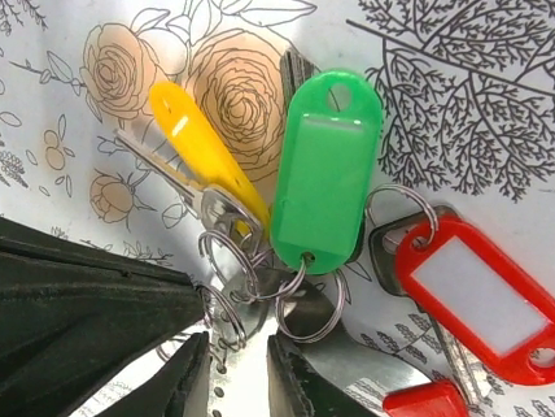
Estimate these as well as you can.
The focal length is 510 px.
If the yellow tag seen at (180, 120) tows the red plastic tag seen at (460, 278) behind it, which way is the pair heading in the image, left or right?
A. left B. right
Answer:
A. left
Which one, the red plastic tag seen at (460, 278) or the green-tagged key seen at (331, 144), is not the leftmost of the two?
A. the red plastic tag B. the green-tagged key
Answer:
A. the red plastic tag
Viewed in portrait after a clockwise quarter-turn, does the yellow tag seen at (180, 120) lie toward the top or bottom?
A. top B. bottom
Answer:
A. top
